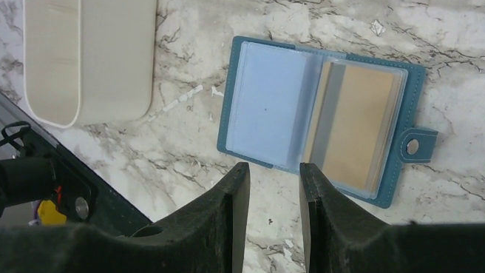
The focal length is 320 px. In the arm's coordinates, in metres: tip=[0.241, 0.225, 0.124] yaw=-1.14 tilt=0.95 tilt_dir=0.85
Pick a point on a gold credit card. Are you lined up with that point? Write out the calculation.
Gold credit card: pixel (353, 115)
Spot straight below the gripper: (347, 148)
Error right in the image ≈ 0.005 m
Error up in the image ≈ 0.023 m
Image right, in the arm's axes = (cos(yaw), sin(yaw)) = (cos(-1.14), sin(-1.14)) = (0.418, -0.909)
Image up, in the arm's axes = (-sin(yaw), cos(yaw)) = (0.909, 0.418)
Move = error right × image right + error up × image up = 0.005 × (0.418, -0.909) + 0.023 × (0.909, 0.418) = (0.023, 0.005) m
New position = tip + move = (0.241, 0.225) + (0.023, 0.005) = (0.264, 0.230) m
Distance to move = √(0.023² + 0.005²) = 0.024 m
Lined up (within 0.02 m)? 0.024 ≥ 0.02, so no
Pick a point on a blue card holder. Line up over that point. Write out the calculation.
Blue card holder: pixel (273, 78)
Spot straight below the gripper: (347, 148)
Error right in the image ≈ -0.059 m
Error up in the image ≈ 0.054 m
Image right, in the arm's axes = (cos(yaw), sin(yaw)) = (cos(-1.14), sin(-1.14)) = (0.418, -0.909)
Image up, in the arm's axes = (-sin(yaw), cos(yaw)) = (0.909, 0.418)
Move = error right × image right + error up × image up = -0.059 × (0.418, -0.909) + 0.054 × (0.909, 0.418) = (0.024, 0.076) m
New position = tip + move = (0.241, 0.225) + (0.024, 0.076) = (0.265, 0.301) m
Distance to move = √(0.024² + 0.076²) = 0.080 m
Lined up already (within 0.02 m)? 0.080 ≥ 0.02, so no
